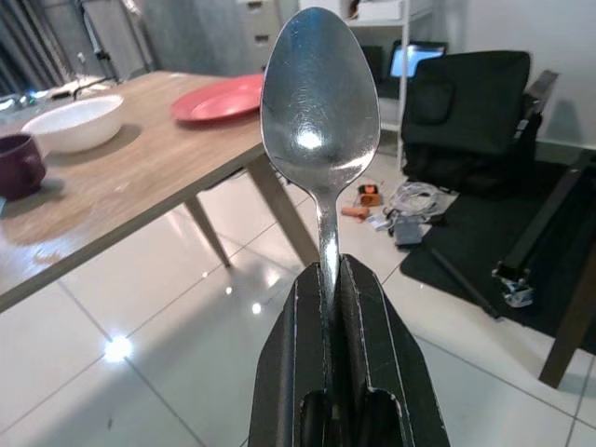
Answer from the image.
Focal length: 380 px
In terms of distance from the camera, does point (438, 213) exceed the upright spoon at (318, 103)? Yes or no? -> Yes
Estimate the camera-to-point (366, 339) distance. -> Approx. 7.2 centimeters
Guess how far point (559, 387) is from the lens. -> Approx. 79.5 centimeters
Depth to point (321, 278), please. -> Approx. 9.8 centimeters
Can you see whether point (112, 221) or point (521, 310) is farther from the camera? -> Point (521, 310)
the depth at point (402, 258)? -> Approx. 117.6 centimeters
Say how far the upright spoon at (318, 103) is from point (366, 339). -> Approx. 8.4 centimeters
